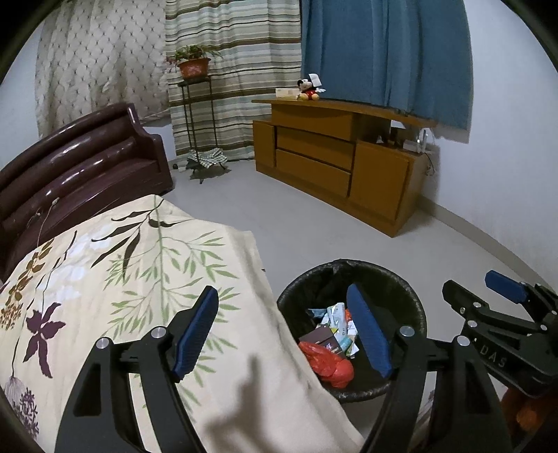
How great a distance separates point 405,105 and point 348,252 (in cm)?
106.7

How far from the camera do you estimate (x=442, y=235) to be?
1.173 metres

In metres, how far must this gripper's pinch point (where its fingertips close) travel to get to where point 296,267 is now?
0.913

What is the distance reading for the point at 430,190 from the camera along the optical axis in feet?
4.246

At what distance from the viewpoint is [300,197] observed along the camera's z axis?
1548 mm

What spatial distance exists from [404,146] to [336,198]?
57.0 cm

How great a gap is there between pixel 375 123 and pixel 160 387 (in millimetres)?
1367

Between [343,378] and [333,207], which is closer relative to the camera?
[343,378]

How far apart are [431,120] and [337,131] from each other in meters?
0.685

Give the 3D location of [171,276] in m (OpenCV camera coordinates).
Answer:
(-0.129, 0.049, 0.222)

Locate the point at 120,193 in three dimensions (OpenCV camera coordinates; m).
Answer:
(-1.257, -0.315, 1.300)

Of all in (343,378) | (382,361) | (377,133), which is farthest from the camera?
(377,133)

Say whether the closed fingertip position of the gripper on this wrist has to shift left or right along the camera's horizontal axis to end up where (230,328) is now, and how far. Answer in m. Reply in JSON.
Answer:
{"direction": "left", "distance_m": 0.046}

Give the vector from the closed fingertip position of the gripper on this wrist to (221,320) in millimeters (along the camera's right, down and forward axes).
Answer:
(-55, 44, 47)

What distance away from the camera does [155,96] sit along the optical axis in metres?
1.608

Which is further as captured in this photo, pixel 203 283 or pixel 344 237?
pixel 344 237

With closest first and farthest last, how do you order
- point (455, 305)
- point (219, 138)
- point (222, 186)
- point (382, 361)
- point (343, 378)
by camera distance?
point (382, 361), point (455, 305), point (343, 378), point (222, 186), point (219, 138)

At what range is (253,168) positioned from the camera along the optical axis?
6.680 ft

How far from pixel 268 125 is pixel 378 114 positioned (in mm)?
916

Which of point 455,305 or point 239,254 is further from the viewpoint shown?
point 239,254

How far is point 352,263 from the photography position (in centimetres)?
37.4

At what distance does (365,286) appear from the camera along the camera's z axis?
14.78 inches

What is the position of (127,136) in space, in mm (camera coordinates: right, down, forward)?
(-1555, -987, 1573)

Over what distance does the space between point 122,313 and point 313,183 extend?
1430 mm

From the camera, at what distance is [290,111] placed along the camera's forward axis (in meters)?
1.258

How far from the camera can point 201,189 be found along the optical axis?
1.735 meters

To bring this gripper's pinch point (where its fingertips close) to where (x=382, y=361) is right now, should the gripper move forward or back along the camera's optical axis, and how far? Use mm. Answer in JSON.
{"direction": "back", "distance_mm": 68}
